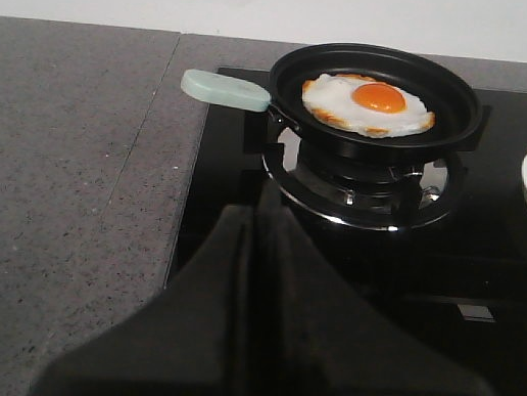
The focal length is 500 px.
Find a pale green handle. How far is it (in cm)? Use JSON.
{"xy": [225, 90], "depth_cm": 32.7}
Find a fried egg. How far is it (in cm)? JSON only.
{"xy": [367, 104], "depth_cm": 40.2}
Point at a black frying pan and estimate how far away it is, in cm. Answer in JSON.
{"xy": [445, 94], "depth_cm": 44.1}
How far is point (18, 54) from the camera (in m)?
0.594
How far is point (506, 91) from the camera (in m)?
0.611
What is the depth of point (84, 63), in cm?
58.8
